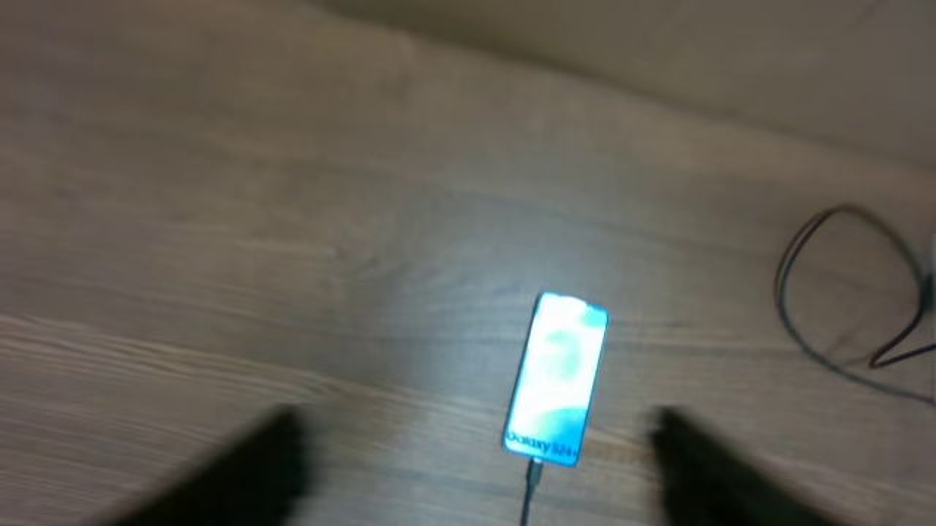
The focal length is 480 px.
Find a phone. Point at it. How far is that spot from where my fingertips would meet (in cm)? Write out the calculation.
Where the fingertips would meet: at (464, 432), depth ~ 9.5 cm
Phone: at (553, 389), depth ~ 46.7 cm
Ahead = object depth - fingertip depth = 46.7 - 9.5 = 37.2 cm
Right of the fingertips ~ 8.3 cm
Down from the fingertips ~ 8.9 cm
Distance = sqrt(ahead**2 + right**2 + down**2) = sqrt(37.2**2 + 8.3**2 + 8.9**2) = 39.1 cm
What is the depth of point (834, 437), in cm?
50.4
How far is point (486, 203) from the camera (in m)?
0.50
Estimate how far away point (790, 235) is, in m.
0.54
